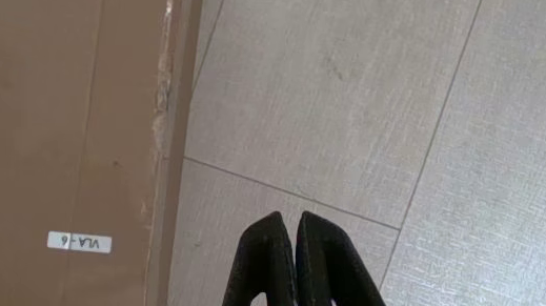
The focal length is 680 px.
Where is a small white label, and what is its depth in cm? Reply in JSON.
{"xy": [62, 241], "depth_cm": 45.4}
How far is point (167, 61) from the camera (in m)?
0.459
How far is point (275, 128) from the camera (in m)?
0.628
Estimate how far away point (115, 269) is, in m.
0.454
